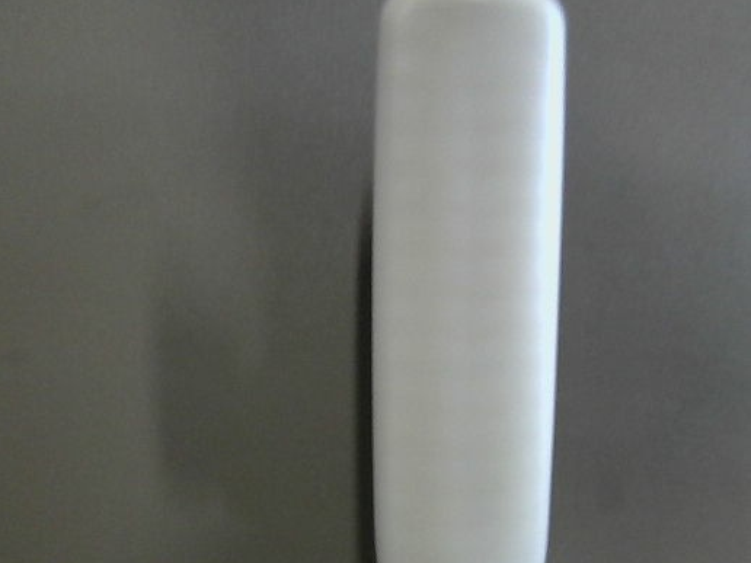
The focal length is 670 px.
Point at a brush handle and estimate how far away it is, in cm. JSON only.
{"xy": [473, 63], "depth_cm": 12.5}
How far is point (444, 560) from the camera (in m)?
0.13
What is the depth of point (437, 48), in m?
0.13
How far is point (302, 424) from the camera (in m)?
0.20
